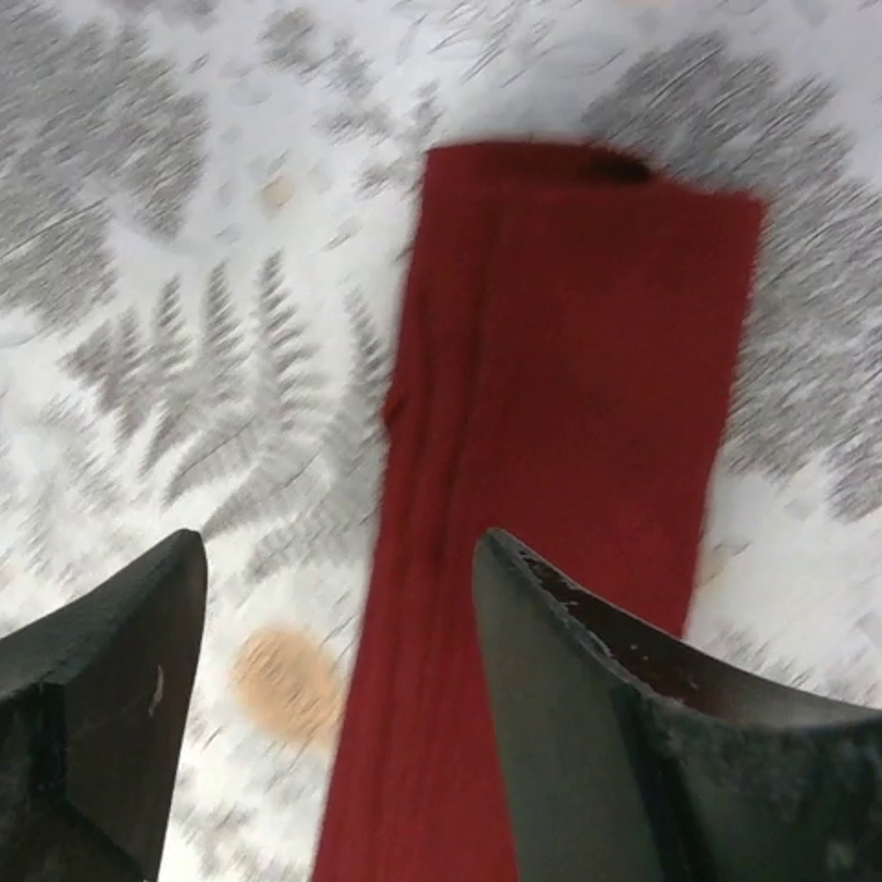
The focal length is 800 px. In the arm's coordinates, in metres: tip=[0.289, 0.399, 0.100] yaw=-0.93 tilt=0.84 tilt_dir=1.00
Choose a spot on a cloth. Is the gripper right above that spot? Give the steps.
Cloth: at (579, 261)
Spot straight below the gripper: (439, 490)
Offset right in the picture ≈ 0.036 m
Offset up in the picture ≈ 0.059 m
Picture right, in the arm's axes = (cos(yaw), sin(yaw)) = (cos(-0.93), sin(-0.93)) = (0.598, -0.802)
Picture up, in the arm's axes = (-sin(yaw), cos(yaw)) = (0.802, 0.598)
Move = offset right · picture right + offset up · picture up = 0.036 · (0.598, -0.802) + 0.059 · (0.802, 0.598) = (0.069, 0.006) m
Target = tip + move = (0.289, 0.399) + (0.069, 0.006) = (0.358, 0.405) m
Distance to move = √(0.069² + 0.006²) = 0.069 m
Lined up (within 0.02 m)? 0.069 ≥ 0.02, so no
